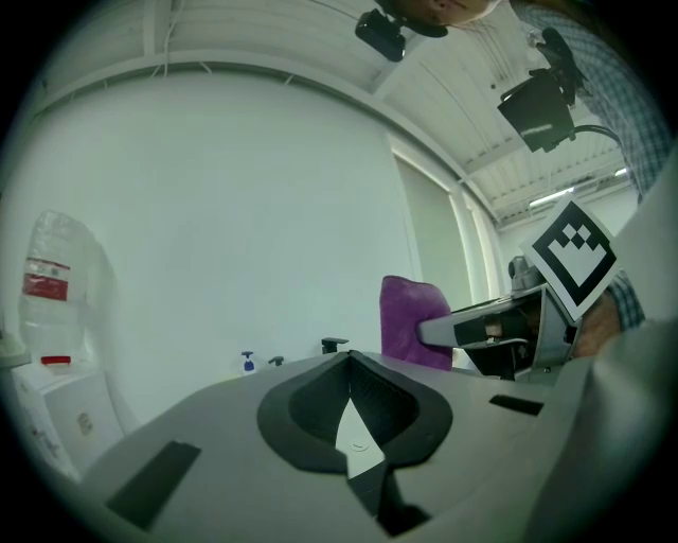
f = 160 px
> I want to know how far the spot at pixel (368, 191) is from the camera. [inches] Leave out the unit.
33.3
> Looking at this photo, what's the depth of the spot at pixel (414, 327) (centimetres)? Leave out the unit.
16.3
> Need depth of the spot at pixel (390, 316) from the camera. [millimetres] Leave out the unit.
175
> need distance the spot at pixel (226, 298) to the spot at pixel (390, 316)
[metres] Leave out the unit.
0.538
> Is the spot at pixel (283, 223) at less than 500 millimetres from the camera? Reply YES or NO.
NO
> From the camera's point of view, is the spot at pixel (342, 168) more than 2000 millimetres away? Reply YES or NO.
NO
